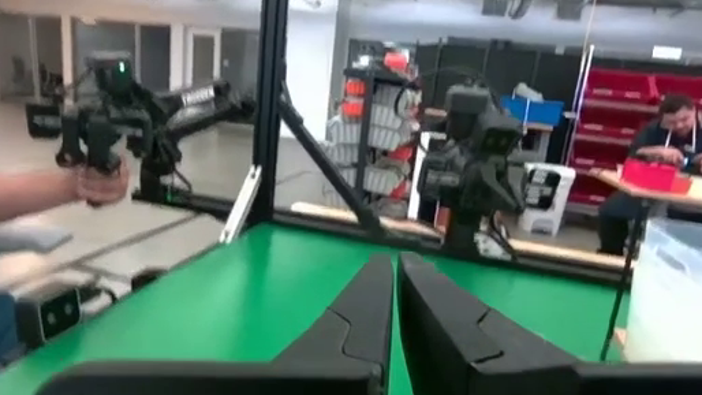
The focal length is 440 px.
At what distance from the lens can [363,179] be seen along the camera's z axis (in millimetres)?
2820

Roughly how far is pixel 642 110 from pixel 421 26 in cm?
213.7

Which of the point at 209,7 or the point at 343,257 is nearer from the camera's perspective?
the point at 343,257

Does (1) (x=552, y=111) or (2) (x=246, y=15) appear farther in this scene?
(2) (x=246, y=15)

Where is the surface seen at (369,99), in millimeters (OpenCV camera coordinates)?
(111, -594, 2675)

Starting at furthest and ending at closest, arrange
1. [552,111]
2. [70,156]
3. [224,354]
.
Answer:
[552,111]
[70,156]
[224,354]

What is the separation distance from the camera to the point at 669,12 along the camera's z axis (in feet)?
12.53

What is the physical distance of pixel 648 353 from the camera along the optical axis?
37.5 centimetres

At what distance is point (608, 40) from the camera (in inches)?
154.98

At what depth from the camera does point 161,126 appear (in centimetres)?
80.3

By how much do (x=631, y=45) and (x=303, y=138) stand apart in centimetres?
422.8

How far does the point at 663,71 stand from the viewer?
3.54 m

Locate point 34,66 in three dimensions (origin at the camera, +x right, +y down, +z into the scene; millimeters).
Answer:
(-3118, -1293, 4300)

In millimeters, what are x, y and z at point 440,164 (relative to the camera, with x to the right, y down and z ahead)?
(112, -41, 559)

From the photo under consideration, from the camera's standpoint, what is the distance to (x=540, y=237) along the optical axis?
334.0 centimetres

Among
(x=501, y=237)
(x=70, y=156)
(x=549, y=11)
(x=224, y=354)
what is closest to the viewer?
(x=224, y=354)

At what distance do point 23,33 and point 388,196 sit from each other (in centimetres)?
400.2

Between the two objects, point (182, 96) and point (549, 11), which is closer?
point (182, 96)

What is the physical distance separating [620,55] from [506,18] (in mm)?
1127

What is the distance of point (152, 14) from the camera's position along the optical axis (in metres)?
4.32

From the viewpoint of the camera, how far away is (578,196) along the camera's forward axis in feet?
11.79

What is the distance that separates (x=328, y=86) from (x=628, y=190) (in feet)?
10.28

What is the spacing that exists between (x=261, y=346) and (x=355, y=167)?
2400mm
